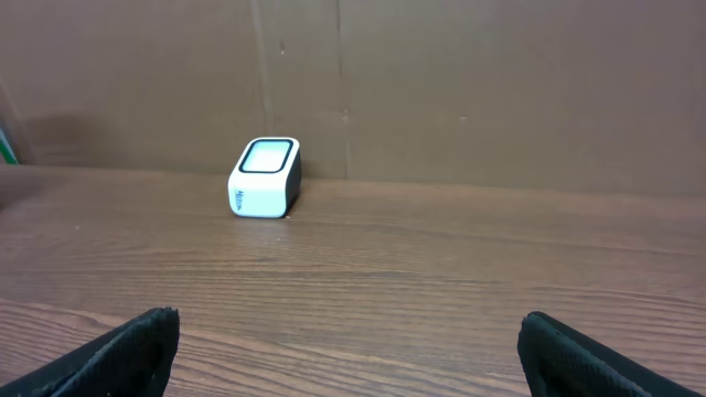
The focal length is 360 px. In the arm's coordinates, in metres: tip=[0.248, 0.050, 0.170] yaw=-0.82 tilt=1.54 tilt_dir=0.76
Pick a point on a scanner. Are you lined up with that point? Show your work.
Scanner: at (267, 178)
Spot straight below the gripper: below the picture
Gap right in the picture: about -0.128 m
Gap up in the picture: about 0.400 m
Picture right, in the arm's axes = (cos(yaw), sin(yaw)) = (cos(-0.82), sin(-0.82)) = (0.682, -0.731)
Picture up, in the arm's axes = (-sin(yaw), cos(yaw)) = (0.731, 0.682)
Move = gap right * picture right + gap up * picture up = -0.128 * (0.682, -0.731) + 0.400 * (0.731, 0.682) = (0.205, 0.366) m
Target = tip + move = (0.248, 0.050) + (0.205, 0.366) = (0.453, 0.416) m
Length of the move = sqrt(0.205^2 + 0.366^2) = 0.420 m
Lined up (within 0.02 m)? 0.420 >= 0.02, so no
